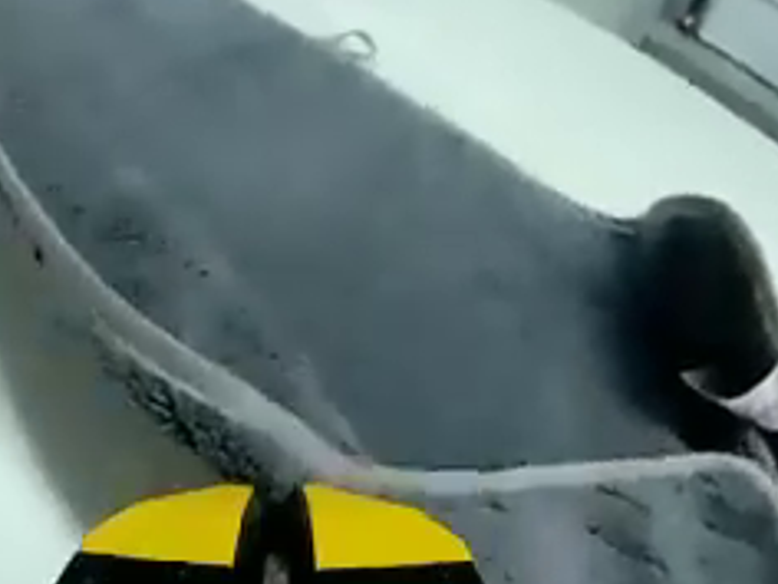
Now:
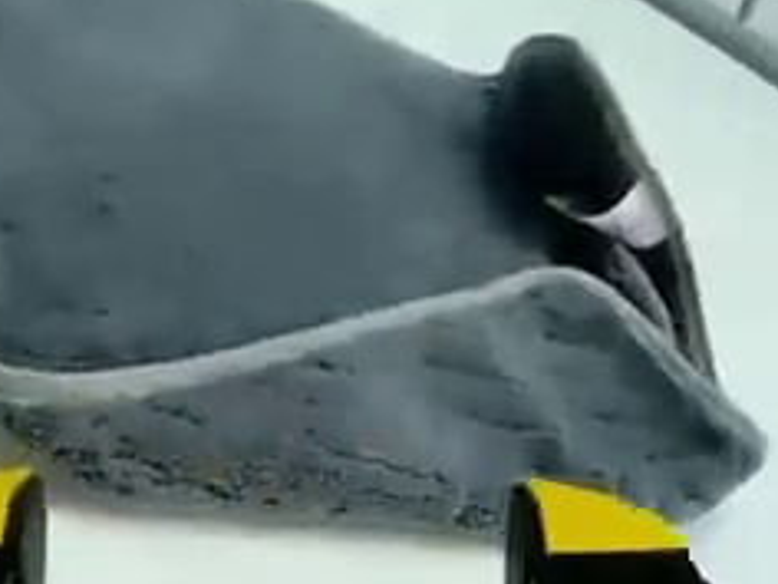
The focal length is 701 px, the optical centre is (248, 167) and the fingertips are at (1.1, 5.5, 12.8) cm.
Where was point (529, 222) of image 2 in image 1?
[658, 390]
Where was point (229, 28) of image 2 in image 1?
[362, 139]
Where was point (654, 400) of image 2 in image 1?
out of view
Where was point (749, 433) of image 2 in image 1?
out of view
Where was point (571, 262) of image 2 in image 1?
[711, 444]
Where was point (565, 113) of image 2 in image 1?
[711, 281]
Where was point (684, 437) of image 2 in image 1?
out of view
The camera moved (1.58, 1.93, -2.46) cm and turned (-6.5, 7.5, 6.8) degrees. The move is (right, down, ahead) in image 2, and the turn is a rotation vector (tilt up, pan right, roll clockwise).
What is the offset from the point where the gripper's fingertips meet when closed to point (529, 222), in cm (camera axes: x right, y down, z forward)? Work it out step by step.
Match in image 1: (658, 390)
Lens distortion: too large to triangulate
Depth by eye ~ 27.9 cm
Right of the camera ~ 11.9 cm
Down from the camera ~ 2.3 cm
Offset = (right, down, depth) - fingertips = (11.9, 2.3, 27.9) - (1.1, 5.5, 12.8) = (10.8, -3.2, 15.1) cm
Is that point where the fingertips would close? no
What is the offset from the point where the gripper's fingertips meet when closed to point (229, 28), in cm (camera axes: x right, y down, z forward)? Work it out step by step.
Match in image 1: (362, 139)
Lens distortion: small
Corrected for the turn = (362, 139) rotated by (6.5, -7.5, -6.8) degrees = (261, 52)
Disparity in x = 261 - 229 = 32 px
Pixels from centre = 261 - 248 = 13 px
Depth = (focal length * move right - pixels from centre * move ahead) / disparity = (701 * 1.58 - 13 * (-2.46)) / 32 = (1107.58 - (-31.98)) / 32 = 1139.56 / 32 = 35.6 cm
Right of the camera = (x - centre x) * depth / focal length = (229 - 248) * 35.6 / 701 = -1.0 cm
Down from the camera = (y - centre y) * depth / focal length = (28 - 167) * 35.6 / 701 = -7.1 cm
Offset = (right, down, depth) - fingertips = (-1.0, -7.1, 35.6) - (1.1, 5.5, 12.8) = (-2.1, -12.6, 22.8) cm
Is that point where the fingertips would close? no
